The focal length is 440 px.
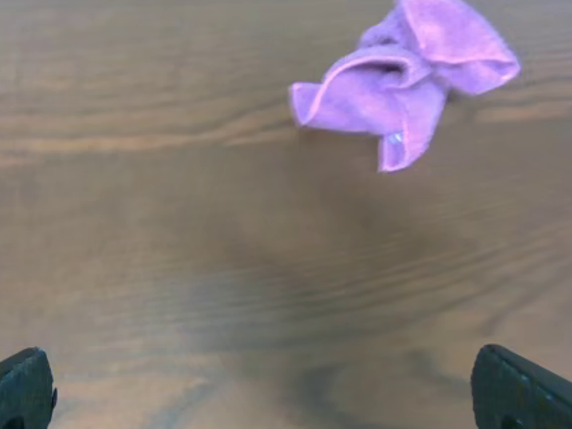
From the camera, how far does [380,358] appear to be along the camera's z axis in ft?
0.900

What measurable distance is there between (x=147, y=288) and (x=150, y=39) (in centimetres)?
24.9

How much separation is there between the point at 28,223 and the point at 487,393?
0.299 meters

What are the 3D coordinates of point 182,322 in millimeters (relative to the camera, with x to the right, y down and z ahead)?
(-66, 68, 269)

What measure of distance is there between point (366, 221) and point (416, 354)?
3.90 inches

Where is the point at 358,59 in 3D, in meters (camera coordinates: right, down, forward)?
(0.050, -0.108, 0.308)

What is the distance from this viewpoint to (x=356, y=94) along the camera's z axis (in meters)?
0.326

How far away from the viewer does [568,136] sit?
39.8 cm

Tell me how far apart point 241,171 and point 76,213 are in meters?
0.124

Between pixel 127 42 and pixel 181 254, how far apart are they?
228 mm

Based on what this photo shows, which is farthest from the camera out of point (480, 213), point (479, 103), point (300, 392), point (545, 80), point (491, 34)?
point (545, 80)

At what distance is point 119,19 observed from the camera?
41.2 cm

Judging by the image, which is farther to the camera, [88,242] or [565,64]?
[565,64]

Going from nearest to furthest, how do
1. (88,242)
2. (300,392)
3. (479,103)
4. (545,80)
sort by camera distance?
(300,392)
(88,242)
(479,103)
(545,80)

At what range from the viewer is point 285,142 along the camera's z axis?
35.6 cm

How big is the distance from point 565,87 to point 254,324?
0.381 m

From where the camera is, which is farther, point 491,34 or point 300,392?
point 491,34

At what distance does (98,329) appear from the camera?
0.260 m

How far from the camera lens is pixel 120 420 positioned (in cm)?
23.6

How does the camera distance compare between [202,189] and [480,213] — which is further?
[480,213]

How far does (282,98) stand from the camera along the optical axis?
382mm

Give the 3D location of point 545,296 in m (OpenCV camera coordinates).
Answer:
(0.181, 0.057, 0.313)

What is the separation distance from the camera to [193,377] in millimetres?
253
